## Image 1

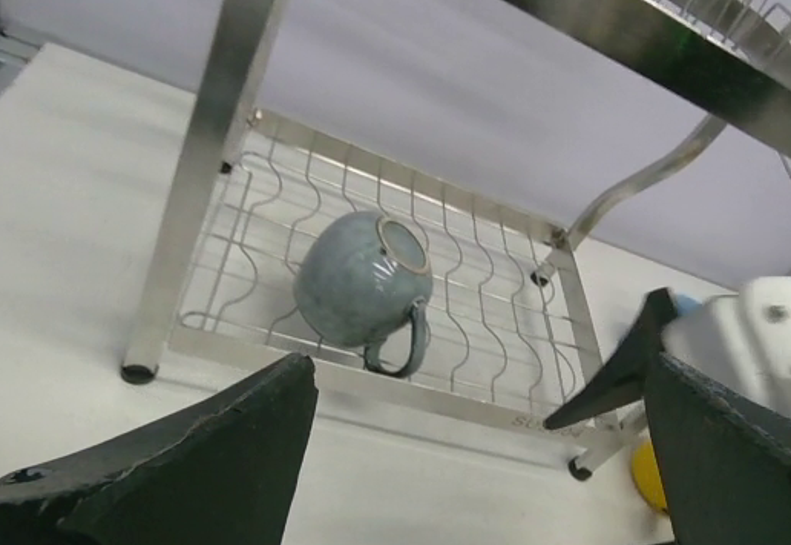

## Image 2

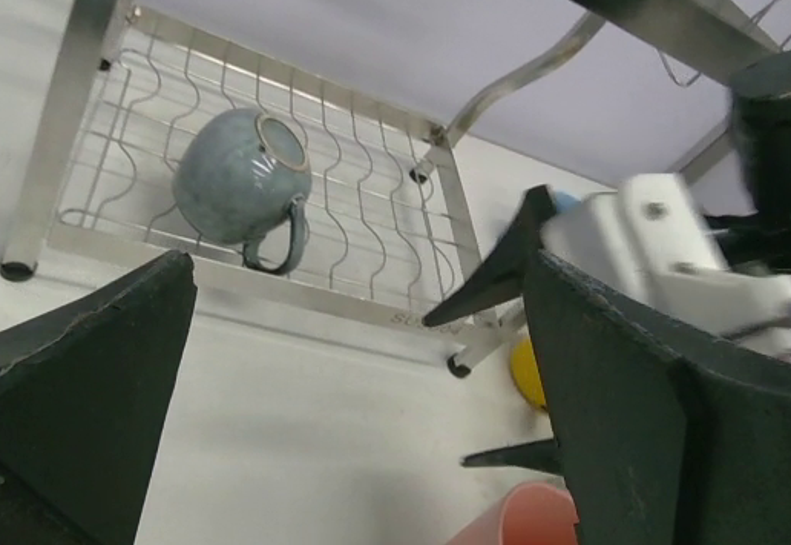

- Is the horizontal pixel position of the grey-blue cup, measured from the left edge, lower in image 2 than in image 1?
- Yes.
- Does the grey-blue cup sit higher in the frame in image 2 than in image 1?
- Yes.
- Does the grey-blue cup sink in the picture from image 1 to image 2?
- No.
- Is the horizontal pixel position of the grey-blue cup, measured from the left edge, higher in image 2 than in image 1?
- No.
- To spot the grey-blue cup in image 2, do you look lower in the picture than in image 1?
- No.
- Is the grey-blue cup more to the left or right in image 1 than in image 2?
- Right.
